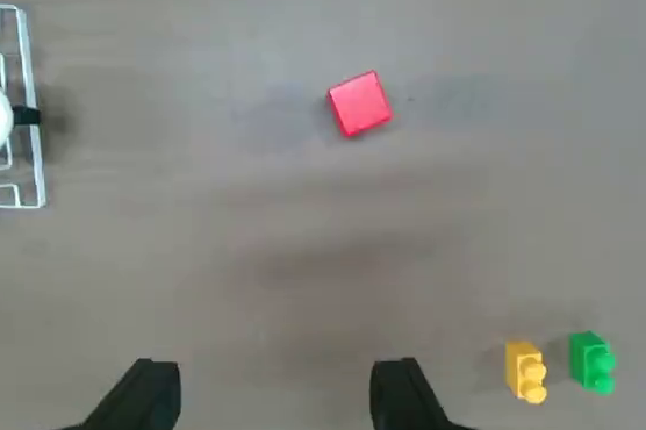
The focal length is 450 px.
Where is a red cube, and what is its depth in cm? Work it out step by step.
Pixel: (358, 100)
Edge pixels: (334, 115), (383, 94)
Size in the image = sqrt((383 - 334)**2 + (115 - 94)**2) = 53 px
True size ~ 5.0 cm
Distance = focal length * true size / size in the image = 450 * 5.0 / 53 = 42.5 cm
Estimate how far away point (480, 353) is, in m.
0.606
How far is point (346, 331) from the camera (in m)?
0.596
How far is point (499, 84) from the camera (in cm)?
52.4
